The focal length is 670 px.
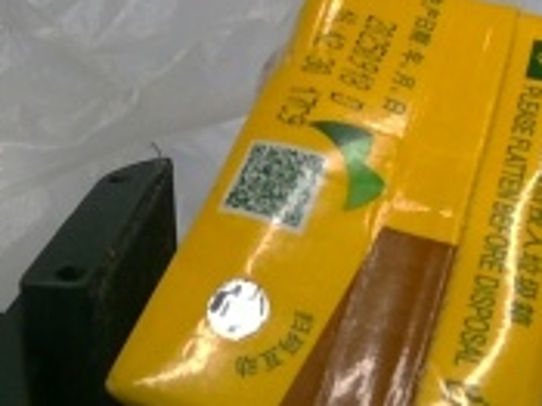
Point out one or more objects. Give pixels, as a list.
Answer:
- yellow carton (376, 233)

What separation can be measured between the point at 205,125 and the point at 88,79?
0.140 ft

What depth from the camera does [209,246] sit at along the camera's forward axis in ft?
0.213

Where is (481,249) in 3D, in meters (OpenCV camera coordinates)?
(0.021, 0.005, 0.066)

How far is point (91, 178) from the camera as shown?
7.74 inches

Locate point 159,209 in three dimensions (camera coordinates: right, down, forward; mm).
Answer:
(-15, 1, 93)

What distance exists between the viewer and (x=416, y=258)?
6.9 centimetres

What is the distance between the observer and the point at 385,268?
0.063 meters

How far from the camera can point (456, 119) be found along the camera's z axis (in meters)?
0.083

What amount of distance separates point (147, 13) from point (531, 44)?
0.571ft

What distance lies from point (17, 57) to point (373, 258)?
191 mm

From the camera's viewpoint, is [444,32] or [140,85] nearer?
[444,32]

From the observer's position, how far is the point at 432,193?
0.078 metres

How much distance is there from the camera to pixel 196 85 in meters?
0.215

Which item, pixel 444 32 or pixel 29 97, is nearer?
pixel 444 32

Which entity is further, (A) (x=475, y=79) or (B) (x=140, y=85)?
(B) (x=140, y=85)

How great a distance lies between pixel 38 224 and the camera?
187mm

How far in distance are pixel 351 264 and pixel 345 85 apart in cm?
2.5
